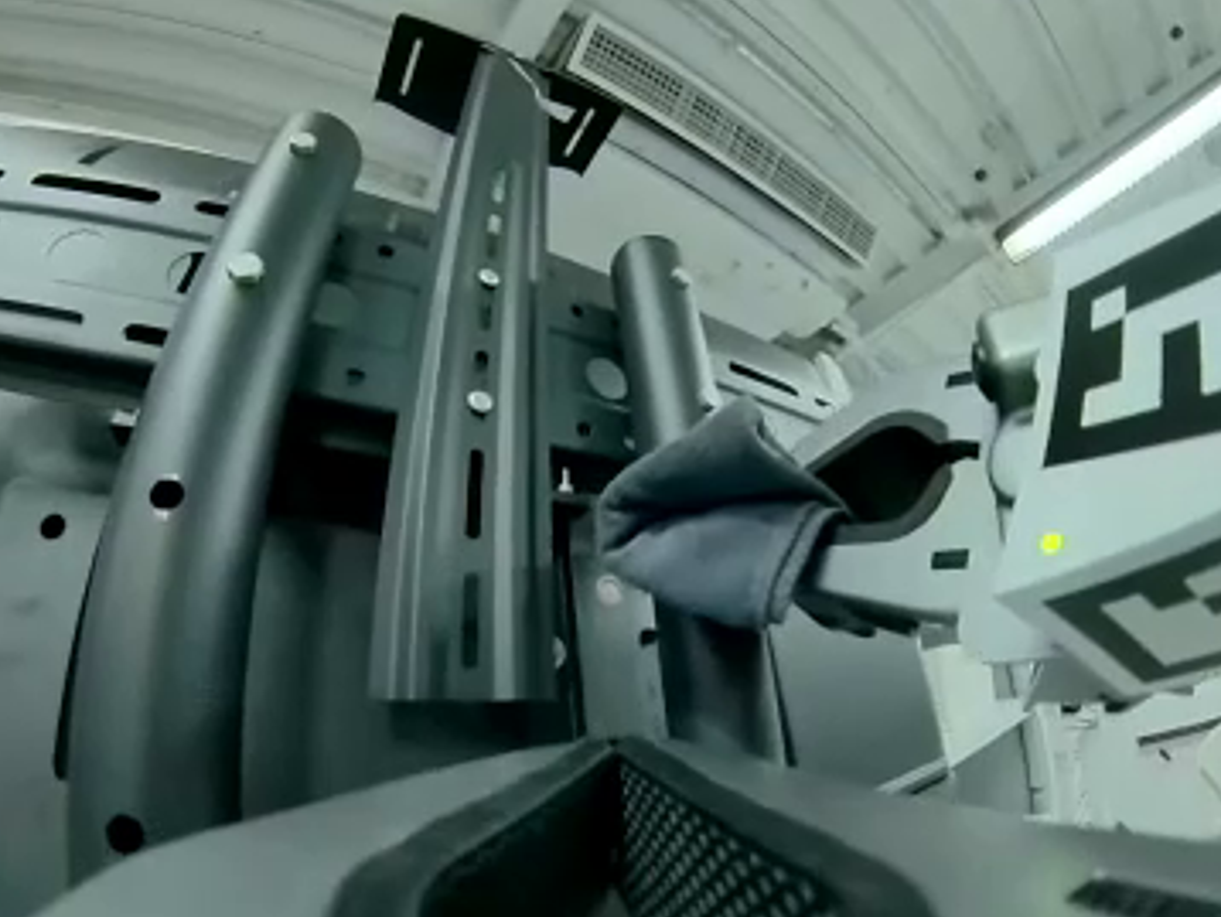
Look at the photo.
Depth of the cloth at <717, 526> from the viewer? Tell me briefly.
Approximately 6.8 in.

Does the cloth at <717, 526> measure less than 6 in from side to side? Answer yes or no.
Yes.

